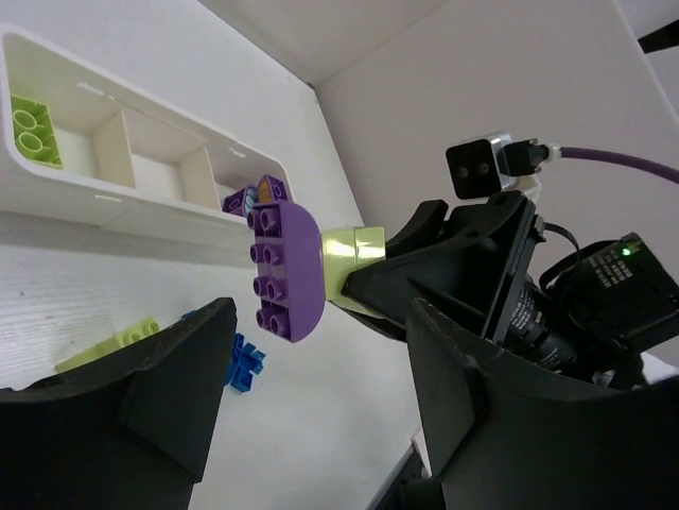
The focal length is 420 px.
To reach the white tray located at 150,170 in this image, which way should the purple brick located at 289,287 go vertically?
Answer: up
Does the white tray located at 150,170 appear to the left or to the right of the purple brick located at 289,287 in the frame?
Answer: left
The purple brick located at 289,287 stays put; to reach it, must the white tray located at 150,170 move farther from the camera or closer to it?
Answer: closer
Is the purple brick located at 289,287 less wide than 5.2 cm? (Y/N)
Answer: Y
